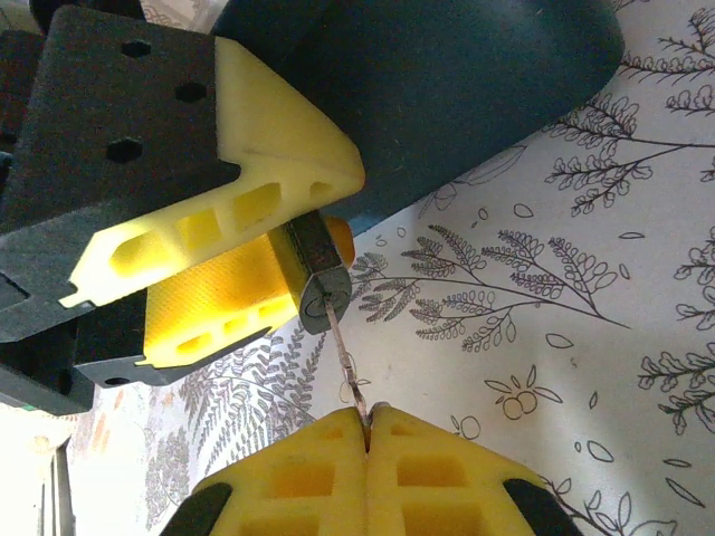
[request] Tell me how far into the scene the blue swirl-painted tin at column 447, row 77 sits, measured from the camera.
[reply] 9.6 centimetres
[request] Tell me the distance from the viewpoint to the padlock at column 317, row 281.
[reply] 9.2 centimetres
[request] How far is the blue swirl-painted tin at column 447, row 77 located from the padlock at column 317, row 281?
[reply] 5.4 centimetres
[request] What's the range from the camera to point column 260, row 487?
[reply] 6.4 centimetres
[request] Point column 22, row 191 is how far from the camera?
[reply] 6.4 centimetres
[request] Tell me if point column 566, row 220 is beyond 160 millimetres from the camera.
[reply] no
